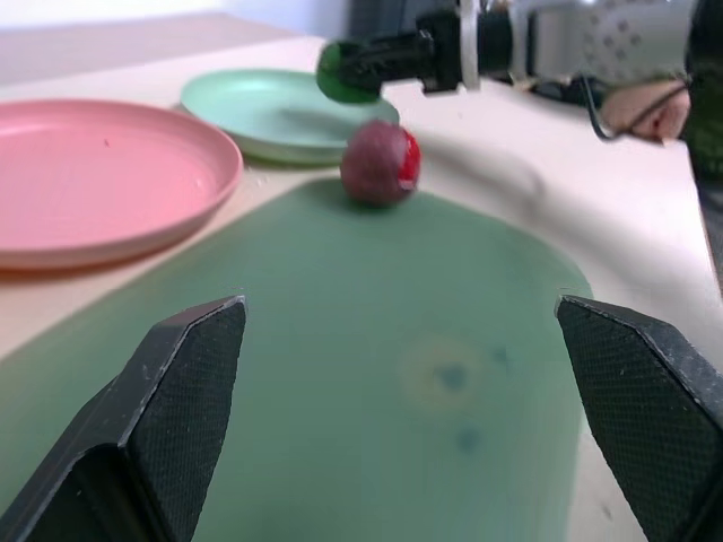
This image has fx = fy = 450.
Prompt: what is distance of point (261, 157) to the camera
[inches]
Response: 14.2in

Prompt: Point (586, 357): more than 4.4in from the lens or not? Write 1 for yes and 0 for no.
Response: 0

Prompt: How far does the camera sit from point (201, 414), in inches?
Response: 3.0in

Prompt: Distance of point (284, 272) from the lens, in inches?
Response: 10.0in

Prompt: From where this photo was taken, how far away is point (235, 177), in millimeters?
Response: 292mm

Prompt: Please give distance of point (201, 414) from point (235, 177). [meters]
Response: 0.240m

